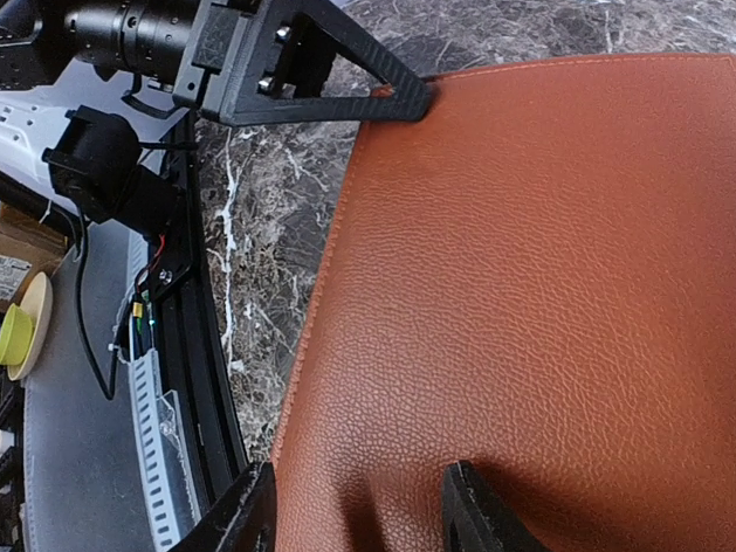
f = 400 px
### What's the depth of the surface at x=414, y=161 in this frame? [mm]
147

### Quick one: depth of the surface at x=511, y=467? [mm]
89

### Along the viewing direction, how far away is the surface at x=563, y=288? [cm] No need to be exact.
10

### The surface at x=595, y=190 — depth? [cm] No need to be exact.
11

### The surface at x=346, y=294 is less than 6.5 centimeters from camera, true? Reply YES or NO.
NO.

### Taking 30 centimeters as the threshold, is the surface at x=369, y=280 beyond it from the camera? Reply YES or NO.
NO.

